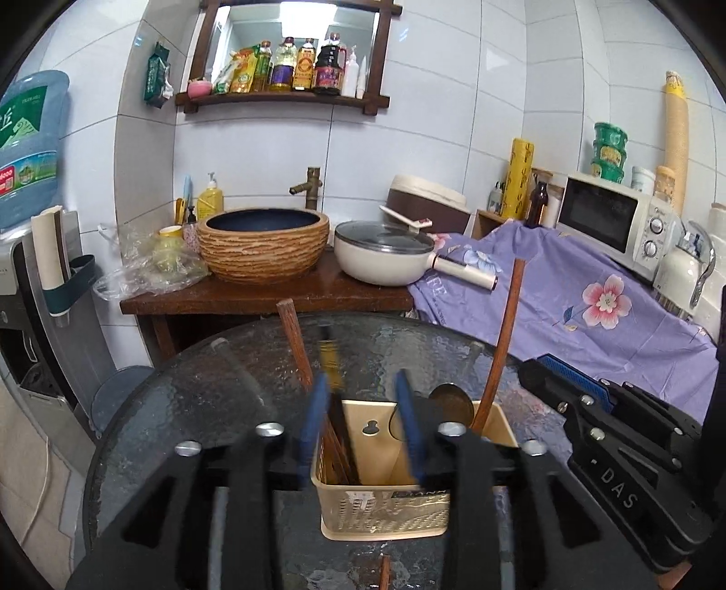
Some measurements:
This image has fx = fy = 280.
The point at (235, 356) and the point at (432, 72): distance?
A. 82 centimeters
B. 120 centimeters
B. 120 centimeters
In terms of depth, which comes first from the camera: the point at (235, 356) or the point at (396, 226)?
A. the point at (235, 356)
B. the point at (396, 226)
A. the point at (235, 356)
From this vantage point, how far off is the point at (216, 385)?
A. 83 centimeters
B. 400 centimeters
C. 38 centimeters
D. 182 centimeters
C. 38 centimeters
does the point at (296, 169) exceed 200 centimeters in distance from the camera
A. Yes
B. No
B. No
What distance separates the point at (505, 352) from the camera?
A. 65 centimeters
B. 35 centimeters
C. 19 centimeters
C. 19 centimeters
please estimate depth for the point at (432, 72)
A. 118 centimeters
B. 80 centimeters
B. 80 centimeters
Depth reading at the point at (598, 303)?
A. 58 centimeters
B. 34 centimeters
A. 58 centimeters
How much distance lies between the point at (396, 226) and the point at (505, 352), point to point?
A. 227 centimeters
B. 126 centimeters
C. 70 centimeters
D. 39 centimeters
C. 70 centimeters
